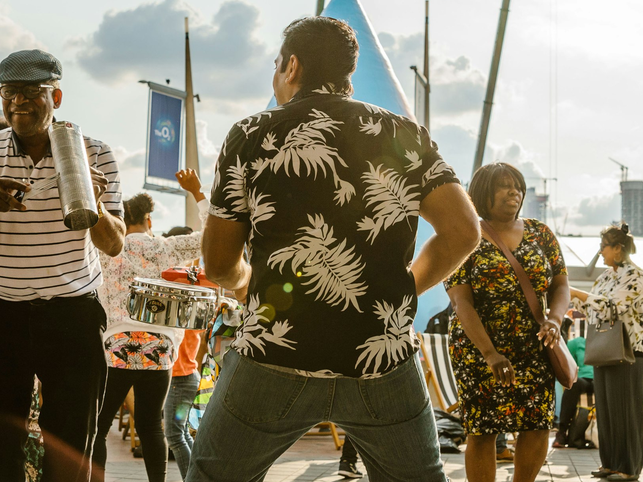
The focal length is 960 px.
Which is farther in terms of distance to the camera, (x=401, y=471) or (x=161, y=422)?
(x=161, y=422)

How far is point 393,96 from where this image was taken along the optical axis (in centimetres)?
1216

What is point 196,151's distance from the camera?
2593cm

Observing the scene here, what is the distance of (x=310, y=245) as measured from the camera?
2414mm

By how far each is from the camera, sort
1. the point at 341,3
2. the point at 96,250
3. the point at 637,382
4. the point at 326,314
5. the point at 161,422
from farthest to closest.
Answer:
the point at 341,3
the point at 637,382
the point at 161,422
the point at 96,250
the point at 326,314

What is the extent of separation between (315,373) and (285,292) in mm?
220

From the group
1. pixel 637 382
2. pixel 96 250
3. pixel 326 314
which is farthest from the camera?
pixel 637 382

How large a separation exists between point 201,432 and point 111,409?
9.72ft

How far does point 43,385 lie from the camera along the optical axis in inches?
155

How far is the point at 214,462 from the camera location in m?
2.41

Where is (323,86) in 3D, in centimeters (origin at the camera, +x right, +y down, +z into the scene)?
(1, -42, 263)

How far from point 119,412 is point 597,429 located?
4.95 meters

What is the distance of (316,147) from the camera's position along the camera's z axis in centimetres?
245

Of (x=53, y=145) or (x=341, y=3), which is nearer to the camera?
(x=53, y=145)

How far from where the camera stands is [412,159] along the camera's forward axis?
2.53 meters

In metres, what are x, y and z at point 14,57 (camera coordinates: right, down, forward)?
(-1.20, -0.72, 3.82)

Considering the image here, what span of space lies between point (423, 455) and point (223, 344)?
4818 millimetres

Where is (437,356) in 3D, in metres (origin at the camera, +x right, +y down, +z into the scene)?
(1.24, 1.23, 10.11)

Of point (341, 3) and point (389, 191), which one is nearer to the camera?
point (389, 191)

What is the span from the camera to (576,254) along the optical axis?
116 feet

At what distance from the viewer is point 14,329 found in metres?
3.84

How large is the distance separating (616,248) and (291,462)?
330 cm

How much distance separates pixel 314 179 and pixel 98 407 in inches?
82.4
